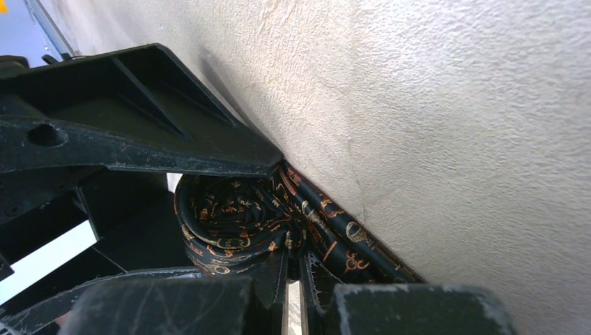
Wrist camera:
Q1. Guess how far point x=316, y=258 is from the lens. Answer in inches.
A1. 4.5 in.

Q2. How far off is point x=116, y=221 from whoever took this picture in inches?
A2. 6.8 in.

Q3. distance from point x=440, y=65 to point x=493, y=262 in inches?
A3. 2.1 in.

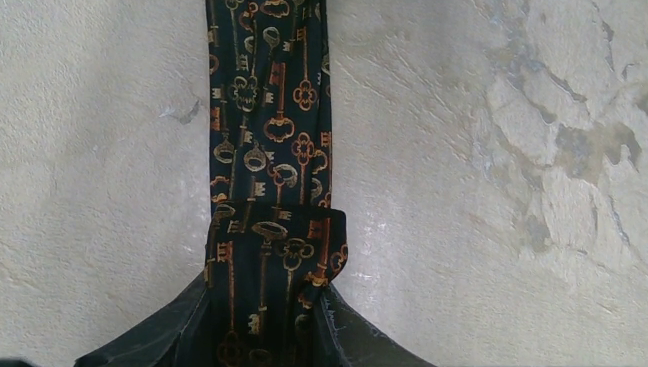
Q4. Guess how far point x=52, y=87 is from the lens. Answer in inches.
A4. 5.8 in.

Q5. How far off is point x=325, y=94 from whoever took this picture in inches?
A5. 6.8 in.

Q6. distance from point x=52, y=87 to point x=586, y=339 in inches?
A6. 9.2 in.

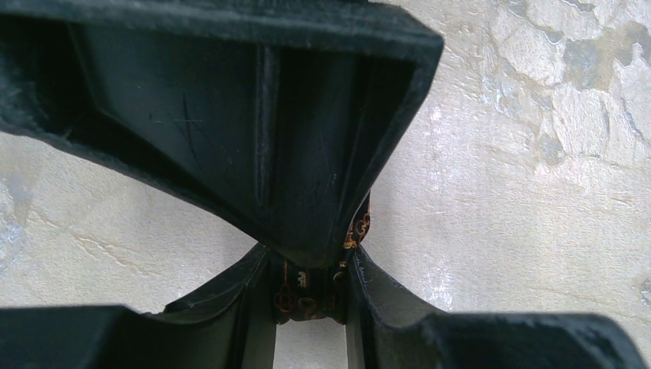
Q7. Guess how far point x=584, y=172 is from the lens. Answer in inches.
A7. 6.3 in.

Q8. How far off is point x=67, y=141 from whoever took this picture in inches?
A8. 2.3 in.

Q9. distance from point x=272, y=221 to point x=433, y=256 in inches?
A9. 3.9 in.

